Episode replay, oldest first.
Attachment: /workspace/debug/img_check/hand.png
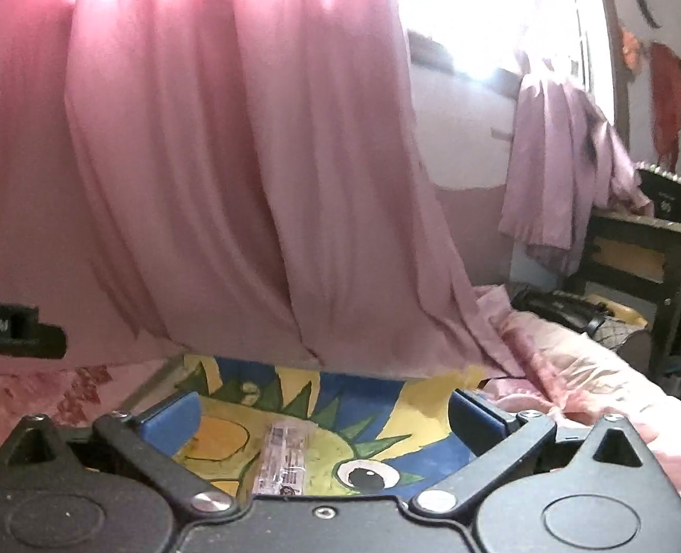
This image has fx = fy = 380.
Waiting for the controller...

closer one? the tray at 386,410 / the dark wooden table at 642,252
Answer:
the tray
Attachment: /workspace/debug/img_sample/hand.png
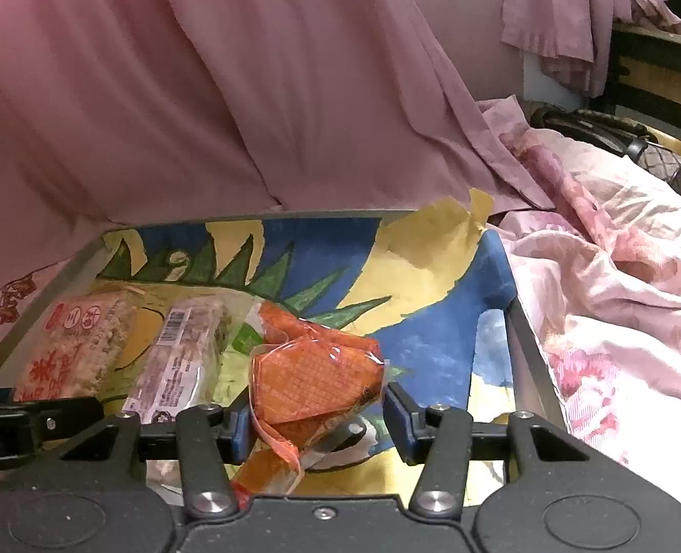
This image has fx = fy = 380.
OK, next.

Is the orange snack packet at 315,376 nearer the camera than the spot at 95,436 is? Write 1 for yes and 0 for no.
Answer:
0
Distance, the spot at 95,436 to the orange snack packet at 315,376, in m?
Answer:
0.072 m
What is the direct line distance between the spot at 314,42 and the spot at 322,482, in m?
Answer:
0.491 m
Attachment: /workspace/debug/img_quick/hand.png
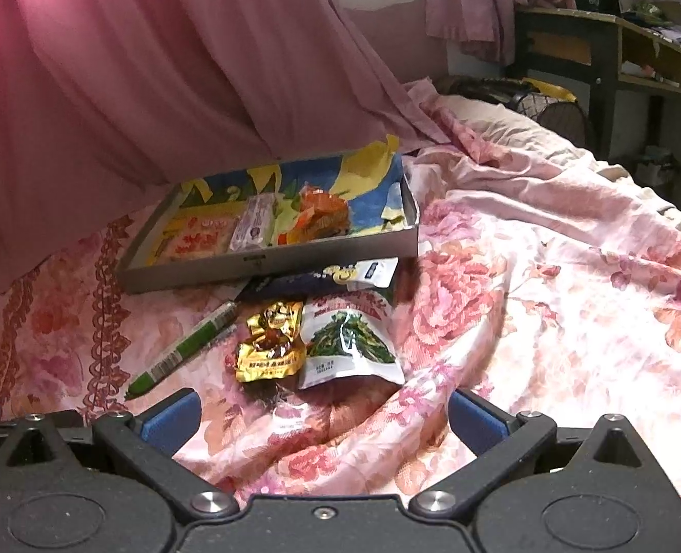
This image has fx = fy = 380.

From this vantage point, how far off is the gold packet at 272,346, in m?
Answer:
0.325 m
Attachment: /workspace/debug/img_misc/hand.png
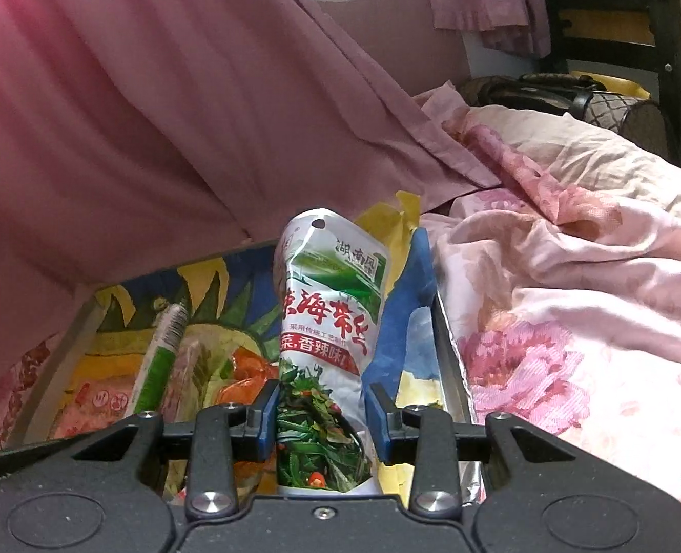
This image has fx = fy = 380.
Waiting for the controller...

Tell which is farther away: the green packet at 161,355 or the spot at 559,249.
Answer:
the spot at 559,249
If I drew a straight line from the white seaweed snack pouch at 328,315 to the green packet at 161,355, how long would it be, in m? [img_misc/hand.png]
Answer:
0.112 m
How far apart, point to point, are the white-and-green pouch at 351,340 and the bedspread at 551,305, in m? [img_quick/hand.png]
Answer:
0.194 m
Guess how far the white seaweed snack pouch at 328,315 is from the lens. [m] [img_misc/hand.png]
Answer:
0.145 m
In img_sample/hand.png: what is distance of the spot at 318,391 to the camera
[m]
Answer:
0.120 m
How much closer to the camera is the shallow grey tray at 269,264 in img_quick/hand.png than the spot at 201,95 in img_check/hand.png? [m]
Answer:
0.131 m
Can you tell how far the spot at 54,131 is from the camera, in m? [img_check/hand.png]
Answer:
0.452 m
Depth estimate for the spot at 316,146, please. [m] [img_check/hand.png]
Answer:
0.596 m
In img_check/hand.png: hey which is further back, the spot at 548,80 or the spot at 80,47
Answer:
the spot at 548,80
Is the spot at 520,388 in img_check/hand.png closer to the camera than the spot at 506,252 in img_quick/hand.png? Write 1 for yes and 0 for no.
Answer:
0
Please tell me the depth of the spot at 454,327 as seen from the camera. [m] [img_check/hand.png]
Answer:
0.604 m
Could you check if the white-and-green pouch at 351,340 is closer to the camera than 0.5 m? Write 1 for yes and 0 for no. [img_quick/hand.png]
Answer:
1
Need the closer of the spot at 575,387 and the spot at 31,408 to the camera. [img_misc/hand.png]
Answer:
the spot at 575,387
